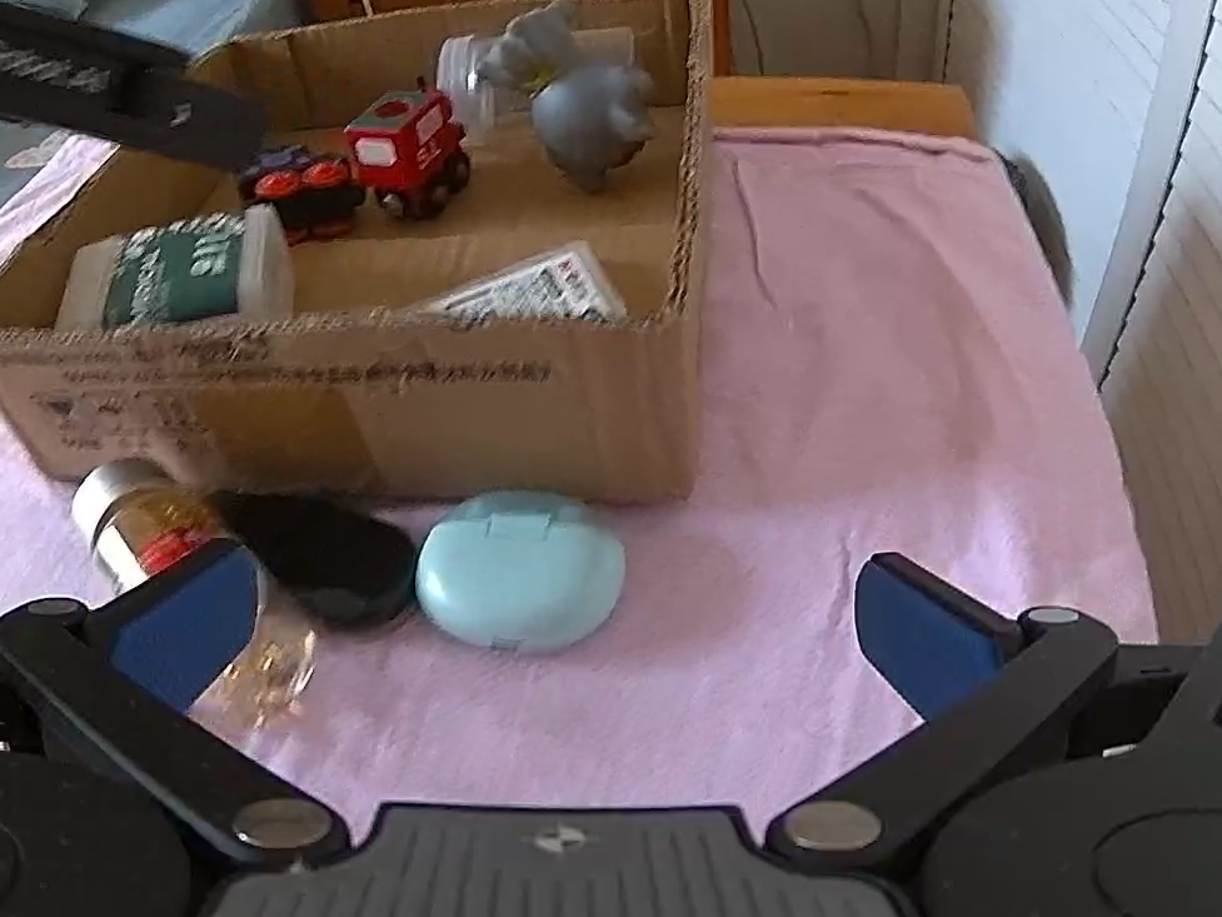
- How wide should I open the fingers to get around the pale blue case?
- 0.058 metres
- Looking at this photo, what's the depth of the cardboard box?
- 0.259 metres
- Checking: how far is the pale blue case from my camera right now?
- 0.248 metres
